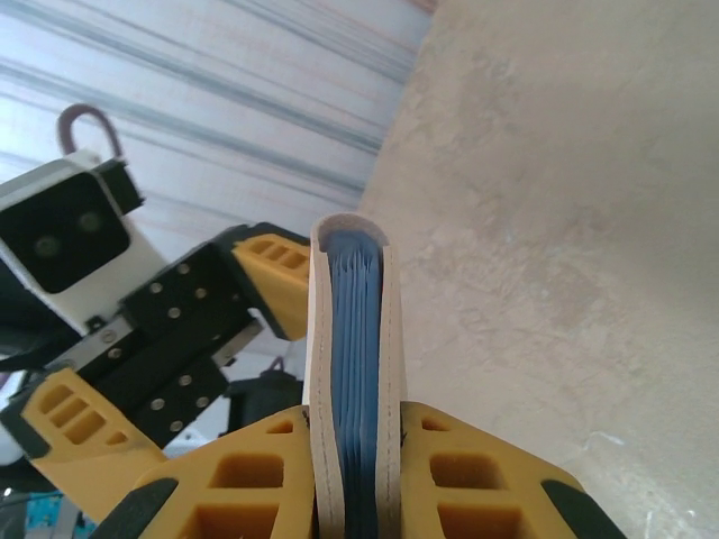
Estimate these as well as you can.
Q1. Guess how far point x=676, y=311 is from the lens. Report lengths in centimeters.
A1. Approximately 24.0 centimeters.

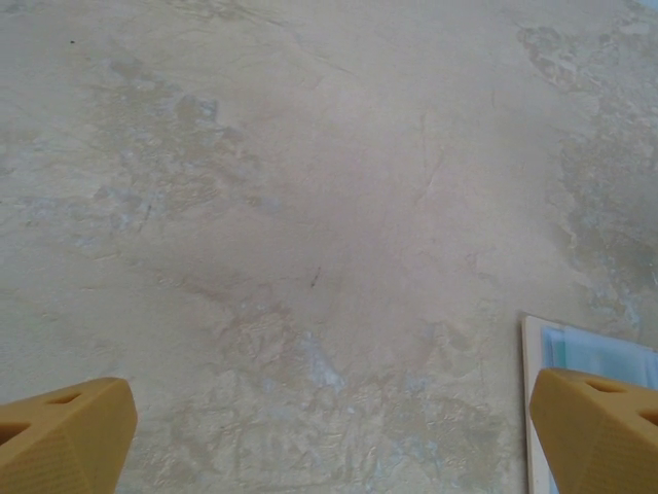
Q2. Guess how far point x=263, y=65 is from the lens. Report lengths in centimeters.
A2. Approximately 28.6 centimeters.

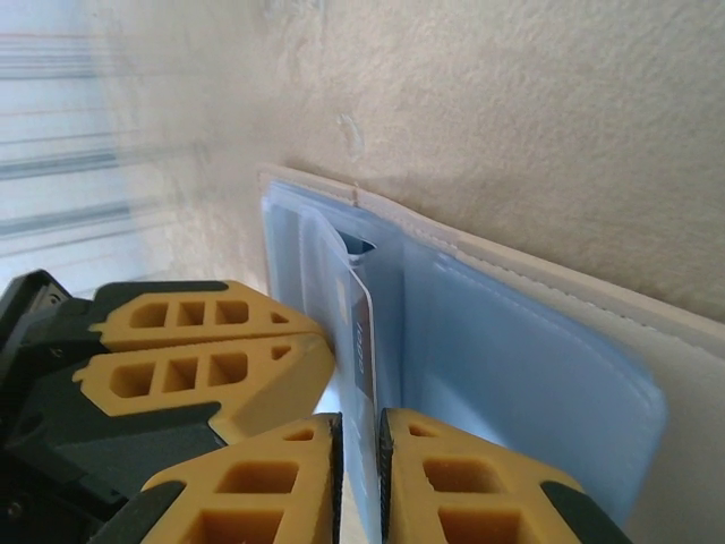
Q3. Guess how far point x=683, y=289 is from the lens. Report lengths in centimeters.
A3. Approximately 6.3 centimeters.

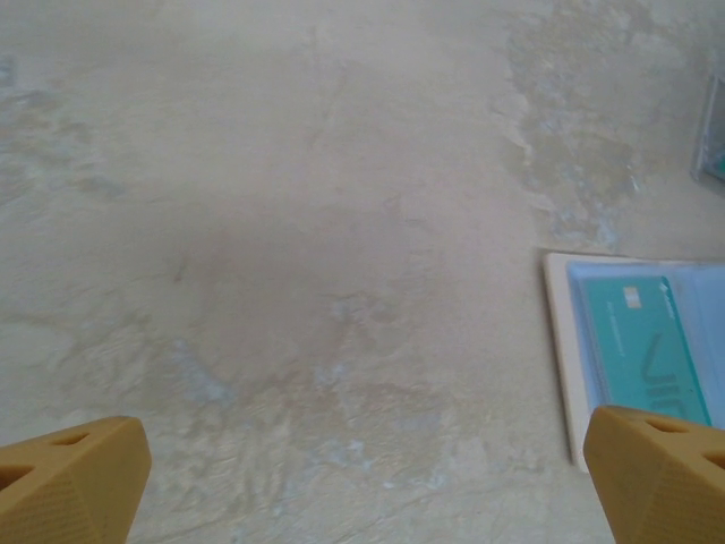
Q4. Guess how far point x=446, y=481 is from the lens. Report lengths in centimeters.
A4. Approximately 19.2 centimeters.

